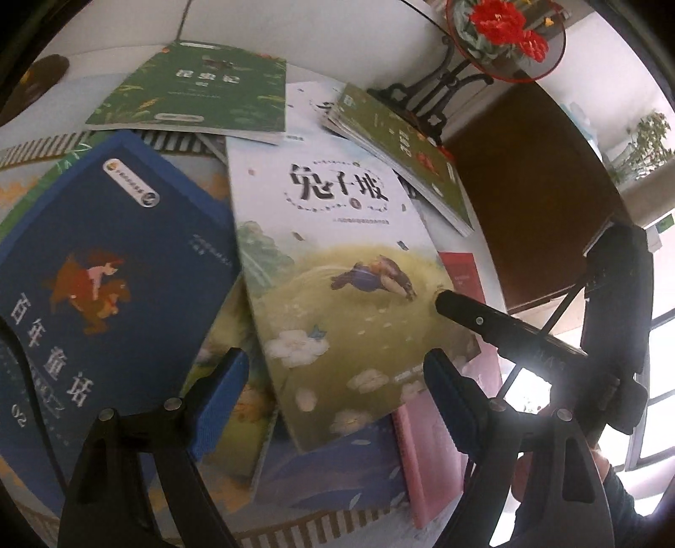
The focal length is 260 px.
Q1. Does the point at (x=499, y=290) sit beyond the 700 millimeters mark from the camera? Yes or no?
A1. no

Q2. How far does the camera sit from the black ornamental stand at (x=426, y=97)? Answer in mm.
A2. 314 millimeters

Q3. Is the dark wooden cabinet at (x=531, y=202) more than 500 millimeters from where the picture was taken? Yes or no?
A3. no

